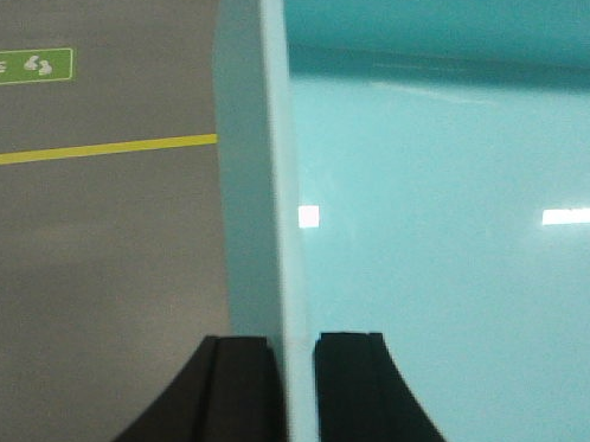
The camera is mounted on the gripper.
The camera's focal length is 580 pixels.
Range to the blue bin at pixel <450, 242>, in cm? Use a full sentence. The distance from the camera to the blue bin at pixel <450, 242> is 20.8 centimetres.
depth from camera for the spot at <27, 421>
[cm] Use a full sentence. From the viewpoint of this photo, the spot at <27, 421> is 138.3 centimetres away.
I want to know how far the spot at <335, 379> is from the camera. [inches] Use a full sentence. In camera coordinates, the spot at <335, 379> has a depth of 3.8 inches.
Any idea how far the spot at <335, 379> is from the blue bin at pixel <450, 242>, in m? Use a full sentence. Going straight from the spot at <335, 379> to the blue bin at pixel <450, 242> covers 0.122 metres.
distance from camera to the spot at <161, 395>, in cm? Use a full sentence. From where the picture was taken, the spot at <161, 395> is about 9.3 centimetres away.
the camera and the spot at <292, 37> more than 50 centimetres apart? no
